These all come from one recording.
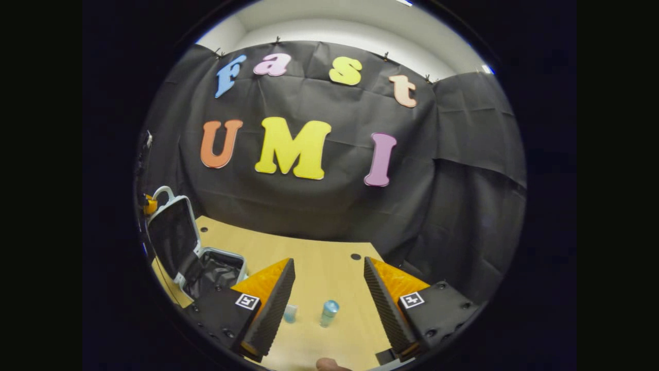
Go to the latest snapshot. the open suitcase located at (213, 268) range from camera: 39 cm
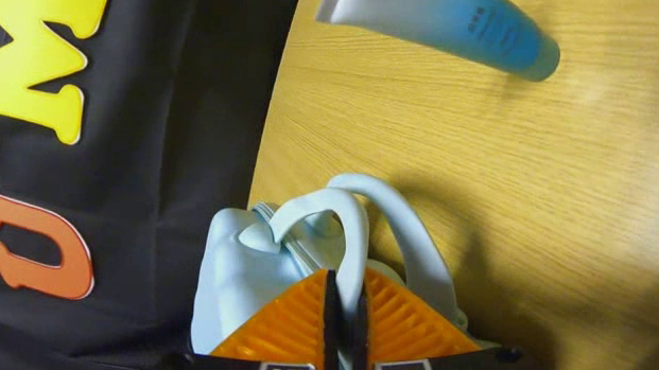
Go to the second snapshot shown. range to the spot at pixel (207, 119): 57 cm
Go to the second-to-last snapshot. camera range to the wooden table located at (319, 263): 63 cm
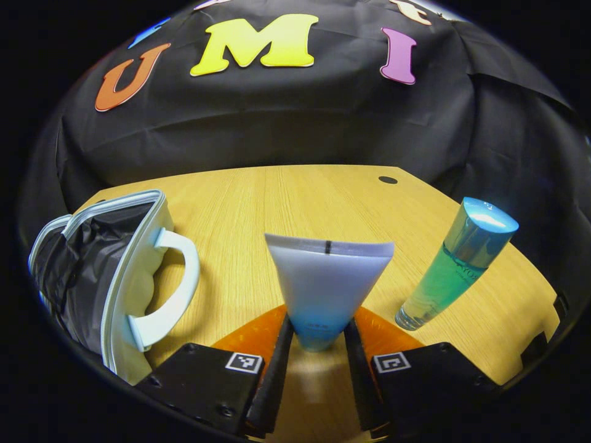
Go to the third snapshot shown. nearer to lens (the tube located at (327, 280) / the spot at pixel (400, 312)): the tube located at (327, 280)
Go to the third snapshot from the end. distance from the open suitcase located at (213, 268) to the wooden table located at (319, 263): 44 cm
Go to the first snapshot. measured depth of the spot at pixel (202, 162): 68 cm
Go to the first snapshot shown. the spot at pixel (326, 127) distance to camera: 73 cm
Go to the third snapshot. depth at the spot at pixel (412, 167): 63 cm
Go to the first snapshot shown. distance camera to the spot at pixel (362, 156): 77 cm
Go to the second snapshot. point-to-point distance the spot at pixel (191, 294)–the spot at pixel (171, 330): 15 cm
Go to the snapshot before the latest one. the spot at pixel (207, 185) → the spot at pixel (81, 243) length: 33 cm
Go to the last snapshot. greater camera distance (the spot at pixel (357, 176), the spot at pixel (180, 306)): the spot at pixel (357, 176)
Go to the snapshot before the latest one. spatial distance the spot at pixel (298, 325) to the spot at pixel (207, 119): 54 cm
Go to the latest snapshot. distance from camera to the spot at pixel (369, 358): 7 cm
